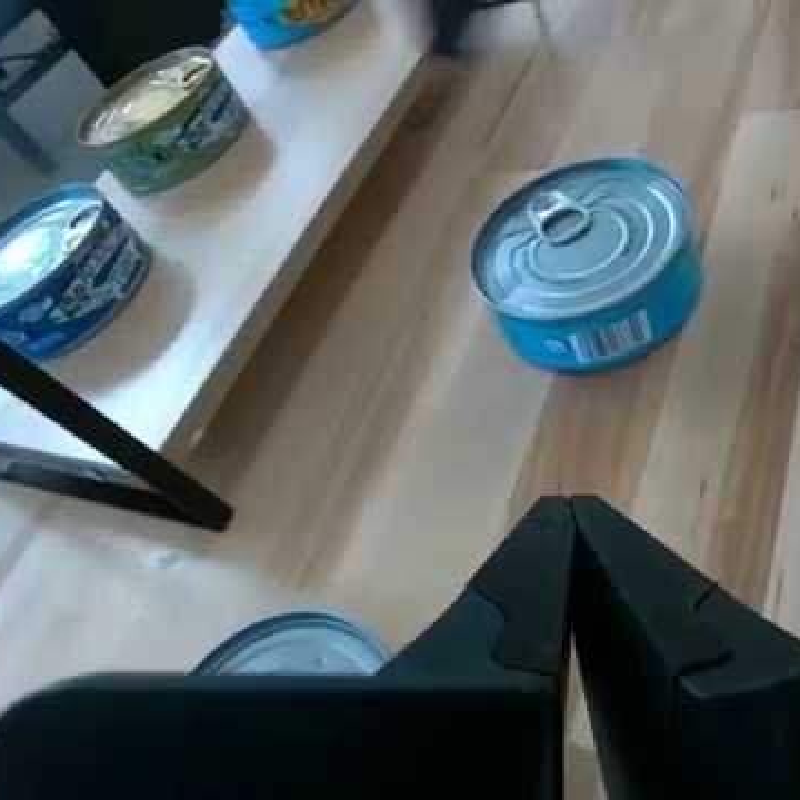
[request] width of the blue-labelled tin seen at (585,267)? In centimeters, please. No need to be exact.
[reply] Something like 8 centimeters.
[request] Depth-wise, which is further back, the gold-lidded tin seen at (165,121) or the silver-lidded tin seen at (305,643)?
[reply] The gold-lidded tin is the more distant one.
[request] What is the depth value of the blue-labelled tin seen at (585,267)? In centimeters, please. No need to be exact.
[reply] Somewhere near 26 centimeters.
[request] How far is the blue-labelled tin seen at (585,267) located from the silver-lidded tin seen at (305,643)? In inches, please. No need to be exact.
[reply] About 6 inches.
